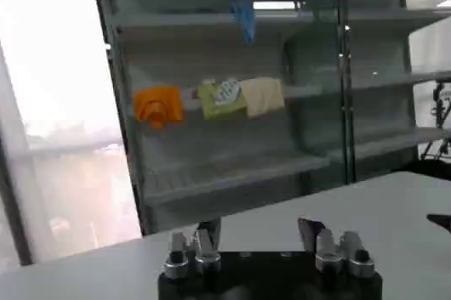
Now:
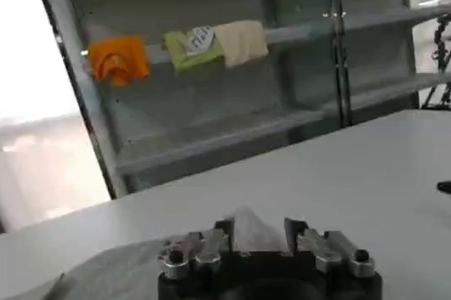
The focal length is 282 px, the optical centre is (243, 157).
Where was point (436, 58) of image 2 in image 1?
[434, 113]
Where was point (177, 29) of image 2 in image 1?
[207, 79]
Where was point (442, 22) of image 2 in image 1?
[440, 83]
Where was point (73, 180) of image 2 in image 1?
[95, 202]
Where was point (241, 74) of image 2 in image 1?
[257, 118]
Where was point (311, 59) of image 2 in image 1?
[322, 112]
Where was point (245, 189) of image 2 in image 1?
[270, 233]
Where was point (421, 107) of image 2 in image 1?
[420, 159]
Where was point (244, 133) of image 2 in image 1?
[259, 174]
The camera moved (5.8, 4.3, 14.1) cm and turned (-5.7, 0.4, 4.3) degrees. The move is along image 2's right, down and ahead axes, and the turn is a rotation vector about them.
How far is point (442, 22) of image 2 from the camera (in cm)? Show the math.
Same point in image 1: (440, 83)
Lens distortion: small
Corrected for the turn = (440, 83) rotated by (5.7, -0.4, -4.3) degrees = (436, 37)
Shift in y = 37 - 22 = 15 px
Pixels from centre = 37 - 157 = -120 px
Depth = (focal length × move down - pixels from centre × move ahead) / shift = (282 × 4.3 - (-120) × 14.1) / 15 = (1212.6 - (-1692)) / 15 = 2904.6 / 15 = 193.6 cm
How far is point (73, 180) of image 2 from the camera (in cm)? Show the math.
Same point in image 1: (95, 202)
Lens distortion: small
Corrected for the turn = (95, 202) rotated by (5.7, -0.4, -4.3) degrees = (97, 185)
Shift in x = 97 - 73 = 24 px
Pixels from centre = 97 - 243 = -146 px
Depth = (focal length × move right - pixels from centre × move ahead) / shift = (282 × 5.8 - (-146) × 14.1) / 24 = (1635.6 - (-2058.6)) / 24 = 3694.2 / 24 = 153.9 cm
